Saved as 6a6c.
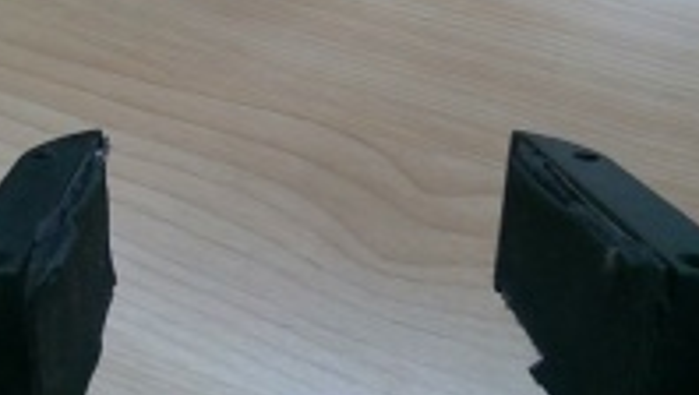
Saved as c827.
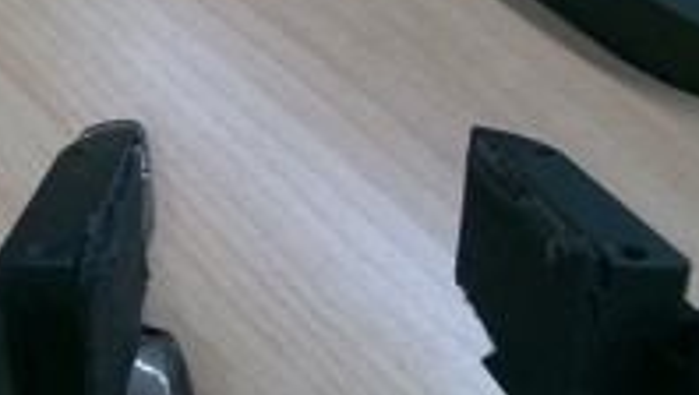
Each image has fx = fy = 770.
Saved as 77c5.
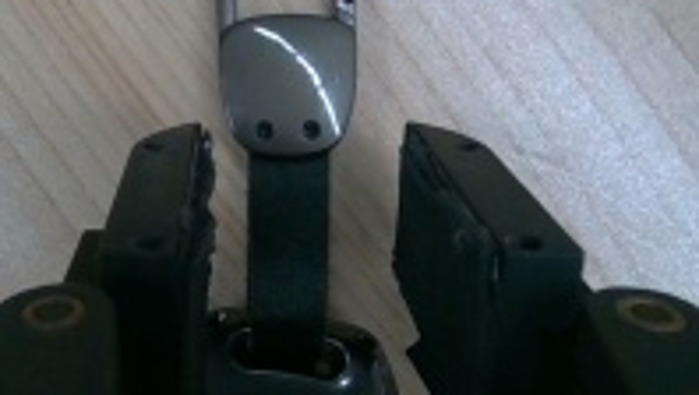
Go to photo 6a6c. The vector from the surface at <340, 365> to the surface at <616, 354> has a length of 11.9 centimetres.
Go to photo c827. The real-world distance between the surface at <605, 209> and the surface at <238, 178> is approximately 15.8 centimetres.
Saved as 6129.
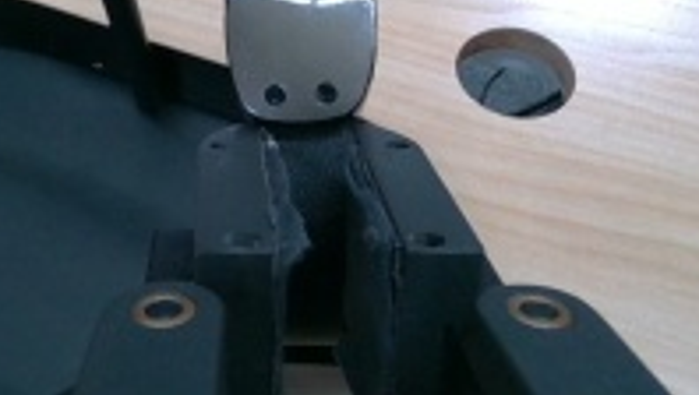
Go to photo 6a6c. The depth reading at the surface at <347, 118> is 24.0 centimetres.
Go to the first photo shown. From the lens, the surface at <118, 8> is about 27.1 centimetres away.
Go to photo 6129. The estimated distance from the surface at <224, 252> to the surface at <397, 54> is 27.5 centimetres.
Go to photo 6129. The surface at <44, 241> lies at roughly 28.2 centimetres from the camera.
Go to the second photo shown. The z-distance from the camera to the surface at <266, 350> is 21.2 centimetres.
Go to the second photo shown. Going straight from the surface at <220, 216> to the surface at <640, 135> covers 12.8 centimetres.
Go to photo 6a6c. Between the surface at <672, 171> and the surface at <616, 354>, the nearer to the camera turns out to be the surface at <616, 354>.
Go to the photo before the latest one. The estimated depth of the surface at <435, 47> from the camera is 12.2 centimetres.
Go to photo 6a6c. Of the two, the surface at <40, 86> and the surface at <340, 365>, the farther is the surface at <40, 86>.
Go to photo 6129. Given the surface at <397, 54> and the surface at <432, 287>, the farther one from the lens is the surface at <397, 54>.
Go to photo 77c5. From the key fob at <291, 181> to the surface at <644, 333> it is 5.5 centimetres.
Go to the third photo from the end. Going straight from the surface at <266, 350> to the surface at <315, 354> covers 1.3 centimetres.
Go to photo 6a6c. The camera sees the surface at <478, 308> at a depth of 20.3 centimetres.
